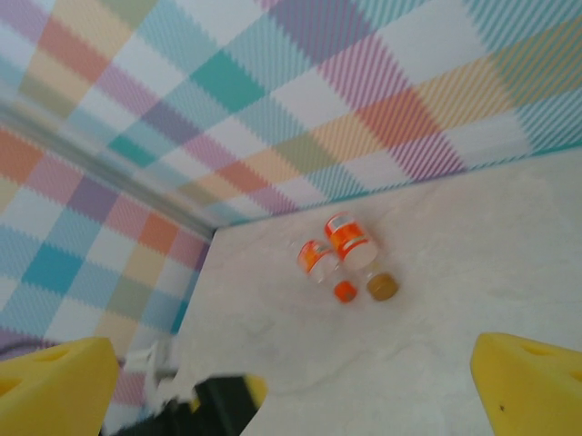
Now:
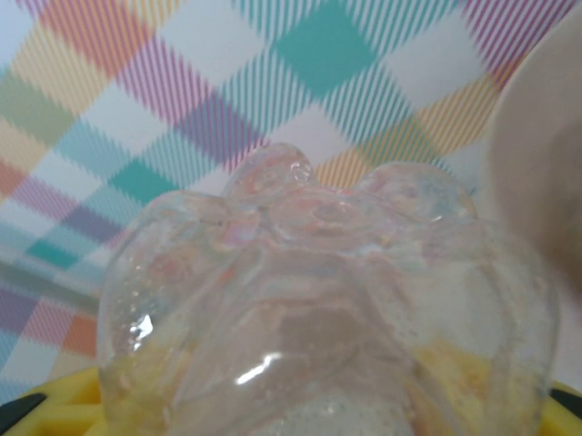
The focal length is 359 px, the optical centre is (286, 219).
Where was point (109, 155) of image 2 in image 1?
[192, 44]
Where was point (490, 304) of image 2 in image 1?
out of view
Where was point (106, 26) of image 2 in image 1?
out of view
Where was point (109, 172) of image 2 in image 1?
[191, 64]
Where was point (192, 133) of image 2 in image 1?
[288, 19]
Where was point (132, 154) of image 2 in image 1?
[217, 44]
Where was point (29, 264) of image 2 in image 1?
[111, 159]
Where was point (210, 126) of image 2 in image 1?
[311, 12]
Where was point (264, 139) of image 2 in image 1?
[374, 33]
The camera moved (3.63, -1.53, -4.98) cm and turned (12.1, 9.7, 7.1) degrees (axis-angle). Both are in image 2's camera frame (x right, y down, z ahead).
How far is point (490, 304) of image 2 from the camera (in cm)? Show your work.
Same point in image 1: out of view, so can't triangulate
Estimated depth ~ 19.9 cm
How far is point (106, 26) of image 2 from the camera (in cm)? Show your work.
Same point in image 1: out of view, so can't triangulate
Estimated depth ~ 37.9 cm
